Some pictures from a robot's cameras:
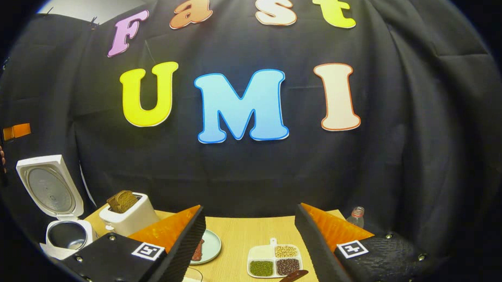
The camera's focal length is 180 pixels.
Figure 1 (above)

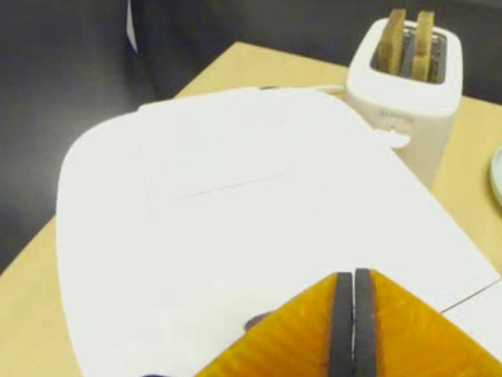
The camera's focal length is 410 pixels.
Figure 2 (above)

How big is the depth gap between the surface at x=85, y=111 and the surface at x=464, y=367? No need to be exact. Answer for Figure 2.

81 centimeters.

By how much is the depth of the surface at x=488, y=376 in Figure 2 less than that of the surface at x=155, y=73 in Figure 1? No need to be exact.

55 centimeters.

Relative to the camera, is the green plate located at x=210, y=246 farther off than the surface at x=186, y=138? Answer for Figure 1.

No.

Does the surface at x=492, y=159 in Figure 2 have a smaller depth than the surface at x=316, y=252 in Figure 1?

No.

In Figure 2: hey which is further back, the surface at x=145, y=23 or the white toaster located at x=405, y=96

The surface at x=145, y=23.

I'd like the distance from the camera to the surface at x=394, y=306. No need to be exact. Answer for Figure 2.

12 centimeters.

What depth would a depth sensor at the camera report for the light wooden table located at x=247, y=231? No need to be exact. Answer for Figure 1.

57 centimeters.

